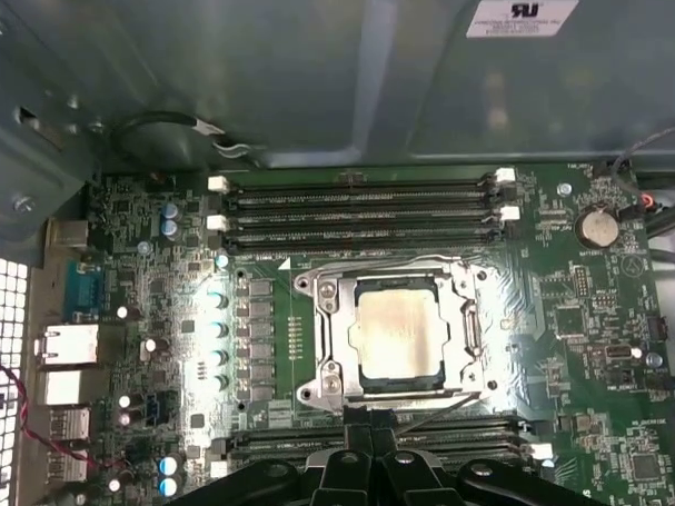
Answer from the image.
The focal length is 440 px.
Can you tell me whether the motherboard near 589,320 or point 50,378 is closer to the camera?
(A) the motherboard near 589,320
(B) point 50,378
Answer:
(B)
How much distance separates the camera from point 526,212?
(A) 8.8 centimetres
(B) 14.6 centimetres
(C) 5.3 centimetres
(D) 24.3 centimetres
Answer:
(D)
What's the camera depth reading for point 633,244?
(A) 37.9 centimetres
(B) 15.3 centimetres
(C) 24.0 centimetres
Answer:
(C)
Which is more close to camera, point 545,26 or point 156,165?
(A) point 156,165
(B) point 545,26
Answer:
(B)
